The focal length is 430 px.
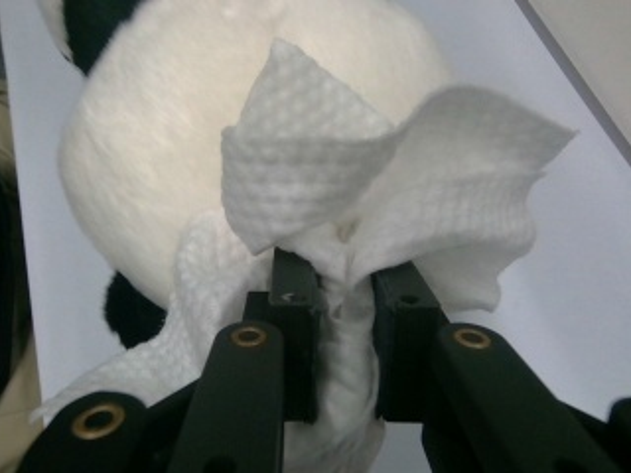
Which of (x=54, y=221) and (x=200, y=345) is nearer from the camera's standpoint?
(x=200, y=345)

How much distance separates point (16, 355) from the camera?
281mm

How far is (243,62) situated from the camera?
4.02 inches

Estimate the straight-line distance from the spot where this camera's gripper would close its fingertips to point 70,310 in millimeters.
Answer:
141

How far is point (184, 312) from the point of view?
0.095 m

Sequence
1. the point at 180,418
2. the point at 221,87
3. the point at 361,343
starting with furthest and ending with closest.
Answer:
1. the point at 221,87
2. the point at 361,343
3. the point at 180,418

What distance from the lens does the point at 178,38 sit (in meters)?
0.124

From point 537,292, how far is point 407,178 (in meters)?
0.145

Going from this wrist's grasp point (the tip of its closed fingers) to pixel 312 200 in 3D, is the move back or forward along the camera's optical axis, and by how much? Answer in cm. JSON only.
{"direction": "back", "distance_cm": 2.4}

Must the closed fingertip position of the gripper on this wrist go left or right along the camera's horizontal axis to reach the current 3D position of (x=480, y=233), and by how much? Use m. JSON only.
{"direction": "right", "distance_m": 0.033}

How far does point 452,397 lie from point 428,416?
0.016 meters

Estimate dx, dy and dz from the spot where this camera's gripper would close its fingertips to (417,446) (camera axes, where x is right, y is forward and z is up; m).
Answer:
(0.039, 0.065, -0.080)

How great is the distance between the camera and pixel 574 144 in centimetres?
23.9

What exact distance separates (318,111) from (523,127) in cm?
4.2

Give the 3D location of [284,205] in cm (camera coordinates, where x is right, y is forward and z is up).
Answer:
(-0.6, 8.9, 0.6)

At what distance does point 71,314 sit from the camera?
0.619 feet

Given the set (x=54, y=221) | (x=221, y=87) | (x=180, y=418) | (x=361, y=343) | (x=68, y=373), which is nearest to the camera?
(x=180, y=418)

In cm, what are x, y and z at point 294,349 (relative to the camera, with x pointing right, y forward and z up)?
(-0.4, 7.6, -2.0)

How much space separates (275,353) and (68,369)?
158mm

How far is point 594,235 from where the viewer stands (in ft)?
0.716

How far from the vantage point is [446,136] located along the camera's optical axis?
0.089 m

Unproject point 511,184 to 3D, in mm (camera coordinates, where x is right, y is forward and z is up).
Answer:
(43, 96, 11)

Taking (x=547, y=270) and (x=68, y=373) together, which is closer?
(x=68, y=373)

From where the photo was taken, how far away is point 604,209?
0.735ft

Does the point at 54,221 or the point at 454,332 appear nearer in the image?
the point at 454,332

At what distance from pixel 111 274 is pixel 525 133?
0.591ft
